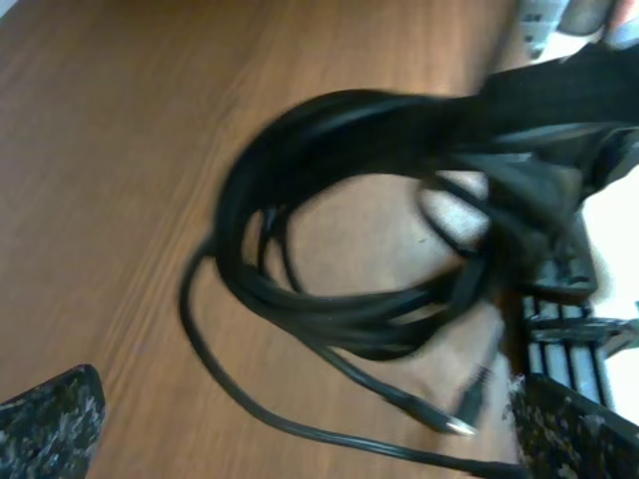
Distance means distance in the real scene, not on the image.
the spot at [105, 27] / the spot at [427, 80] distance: 49.1 cm.
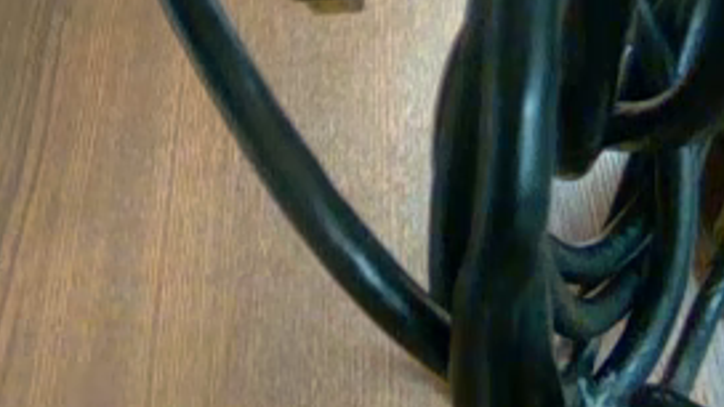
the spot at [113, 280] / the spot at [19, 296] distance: 4.6 cm.
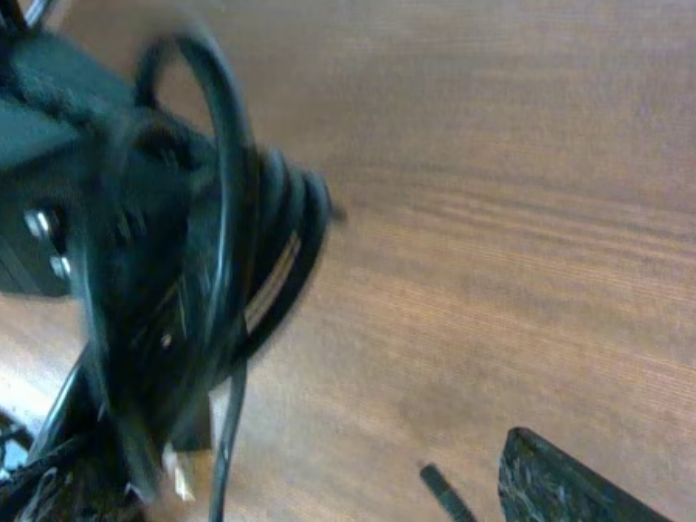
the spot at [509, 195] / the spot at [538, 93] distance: 9.5 cm.
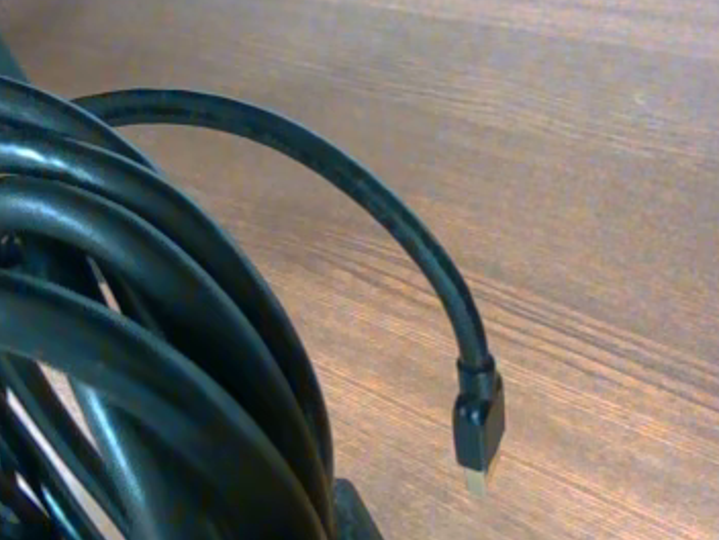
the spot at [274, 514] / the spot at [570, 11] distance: 59.2 cm.
